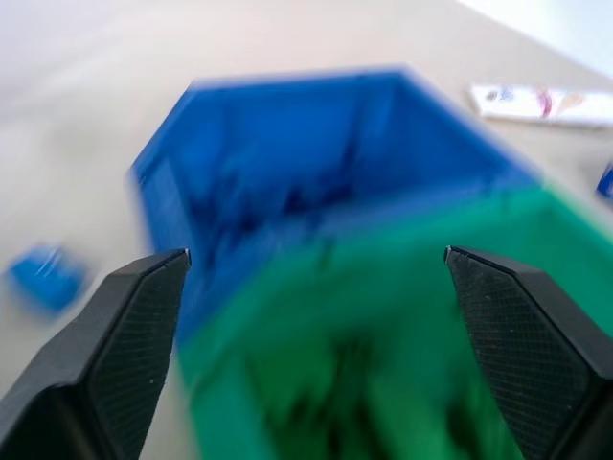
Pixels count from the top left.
State how much farther from the camera the surface at column 44, row 296 is than the surface at column 341, row 375. (in cm) Answer in JSON.

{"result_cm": 2.7}

How far away from the viewer does the surface at column 236, row 358 sit, in cm? Answer in JSON.

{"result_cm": 13.0}

What's the depth of the surface at column 229, row 138 in this frame, in cm? Answer in JSON.

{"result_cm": 20.8}

Distance, the surface at column 236, row 358 to the surface at column 341, row 375, in cm? Answer in JSON.

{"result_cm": 4.9}

Find the distance between the surface at column 504, row 384 and the camera. (in cm) Answer in JSON.

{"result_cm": 7.5}

distance from camera to the surface at column 351, row 91, in cm? Answer in JSON.

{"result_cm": 22.6}

